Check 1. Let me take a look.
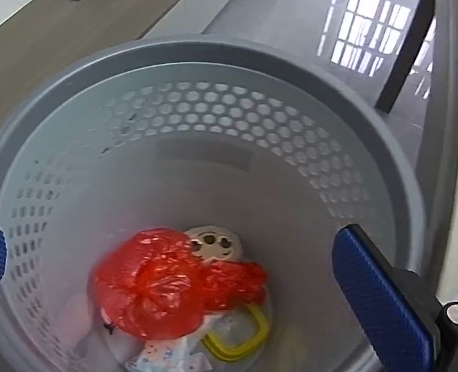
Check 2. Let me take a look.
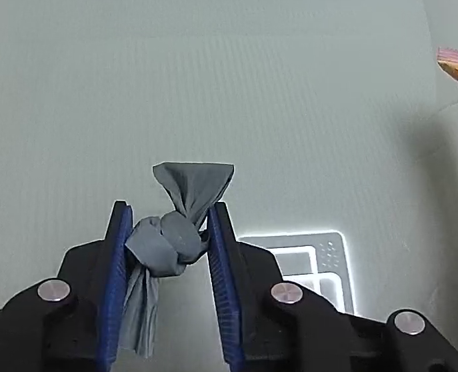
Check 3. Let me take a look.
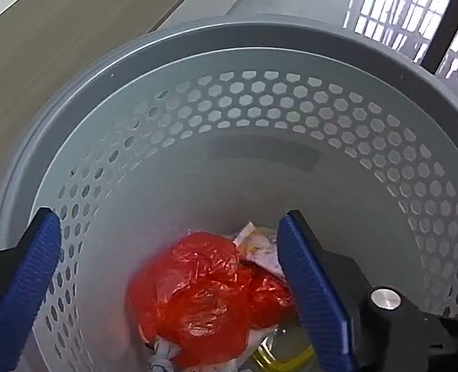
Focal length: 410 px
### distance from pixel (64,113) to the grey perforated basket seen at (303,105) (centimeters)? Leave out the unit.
16.1

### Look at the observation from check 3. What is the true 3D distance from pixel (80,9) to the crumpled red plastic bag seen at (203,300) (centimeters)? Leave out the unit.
63.2

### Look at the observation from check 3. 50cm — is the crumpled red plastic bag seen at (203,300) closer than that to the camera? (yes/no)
Yes

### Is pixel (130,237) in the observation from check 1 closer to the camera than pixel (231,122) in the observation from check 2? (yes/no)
No

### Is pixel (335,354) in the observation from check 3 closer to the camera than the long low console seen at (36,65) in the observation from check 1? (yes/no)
Yes

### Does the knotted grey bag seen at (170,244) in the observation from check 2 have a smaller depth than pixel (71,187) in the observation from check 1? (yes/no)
Yes

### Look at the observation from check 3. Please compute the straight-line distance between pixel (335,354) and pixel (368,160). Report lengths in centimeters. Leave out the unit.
22.8

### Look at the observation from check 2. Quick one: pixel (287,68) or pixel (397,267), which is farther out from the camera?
pixel (287,68)

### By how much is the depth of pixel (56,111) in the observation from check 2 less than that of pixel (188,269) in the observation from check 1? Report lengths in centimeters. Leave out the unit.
16.9

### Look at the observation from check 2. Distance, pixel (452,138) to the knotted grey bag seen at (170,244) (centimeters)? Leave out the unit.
18.4

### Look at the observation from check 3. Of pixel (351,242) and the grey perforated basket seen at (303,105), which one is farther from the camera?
pixel (351,242)

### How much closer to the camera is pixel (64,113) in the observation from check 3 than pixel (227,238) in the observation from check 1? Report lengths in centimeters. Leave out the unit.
26.1

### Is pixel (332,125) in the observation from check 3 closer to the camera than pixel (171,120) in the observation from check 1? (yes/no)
Yes

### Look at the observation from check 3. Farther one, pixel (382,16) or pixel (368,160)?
pixel (382,16)

